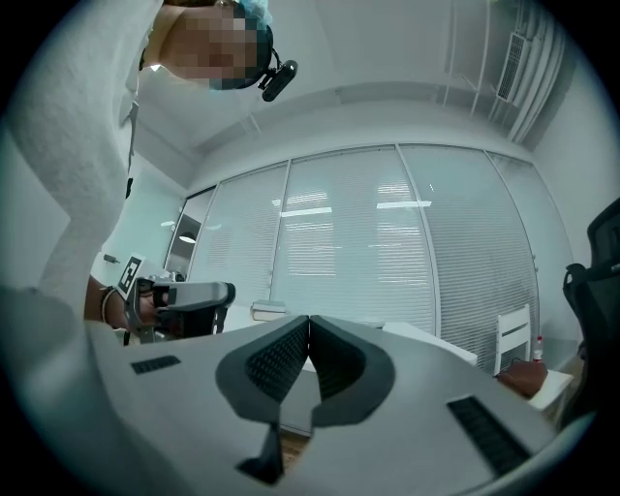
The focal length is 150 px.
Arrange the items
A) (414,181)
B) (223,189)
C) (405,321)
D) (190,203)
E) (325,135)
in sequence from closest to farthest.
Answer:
1. (405,321)
2. (414,181)
3. (325,135)
4. (223,189)
5. (190,203)

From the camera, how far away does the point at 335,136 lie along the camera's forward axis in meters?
1.379

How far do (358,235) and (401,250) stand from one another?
29.5cm

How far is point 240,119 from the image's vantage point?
1689 mm

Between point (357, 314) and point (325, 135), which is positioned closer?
point (357, 314)

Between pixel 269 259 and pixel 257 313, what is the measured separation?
0.502 meters

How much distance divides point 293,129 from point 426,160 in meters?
1.638

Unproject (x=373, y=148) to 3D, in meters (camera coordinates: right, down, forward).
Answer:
(0.610, -0.914, 1.206)

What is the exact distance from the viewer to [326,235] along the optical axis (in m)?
1.033

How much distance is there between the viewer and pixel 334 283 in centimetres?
90.6

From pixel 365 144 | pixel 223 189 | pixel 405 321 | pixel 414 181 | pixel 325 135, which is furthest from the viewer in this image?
pixel 223 189

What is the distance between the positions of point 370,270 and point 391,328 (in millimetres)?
366

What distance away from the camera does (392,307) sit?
75.7cm

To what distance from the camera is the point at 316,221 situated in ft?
3.603

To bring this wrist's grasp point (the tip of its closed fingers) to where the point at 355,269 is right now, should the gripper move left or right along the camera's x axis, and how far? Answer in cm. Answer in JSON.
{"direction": "right", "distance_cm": 29.2}

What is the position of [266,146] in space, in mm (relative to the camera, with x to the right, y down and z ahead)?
(-567, -1269, 1680)

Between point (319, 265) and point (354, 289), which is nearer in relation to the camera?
point (354, 289)

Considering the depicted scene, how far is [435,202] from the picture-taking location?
0.869 metres

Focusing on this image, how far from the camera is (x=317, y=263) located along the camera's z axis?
98.5 cm

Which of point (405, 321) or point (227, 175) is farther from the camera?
point (227, 175)

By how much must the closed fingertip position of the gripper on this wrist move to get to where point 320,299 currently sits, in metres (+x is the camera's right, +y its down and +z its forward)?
(0.071, 0.306, 0.788)

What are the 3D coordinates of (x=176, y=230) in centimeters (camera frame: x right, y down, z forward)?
(-210.2, -21.0, 183.7)

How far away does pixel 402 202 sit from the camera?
0.949 meters

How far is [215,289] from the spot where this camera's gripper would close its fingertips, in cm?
11.3

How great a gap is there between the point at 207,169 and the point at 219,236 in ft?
5.269

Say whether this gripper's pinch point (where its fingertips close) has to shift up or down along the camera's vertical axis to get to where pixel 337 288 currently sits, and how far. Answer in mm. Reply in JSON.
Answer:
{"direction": "down", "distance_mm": 229}

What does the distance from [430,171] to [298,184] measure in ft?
3.832
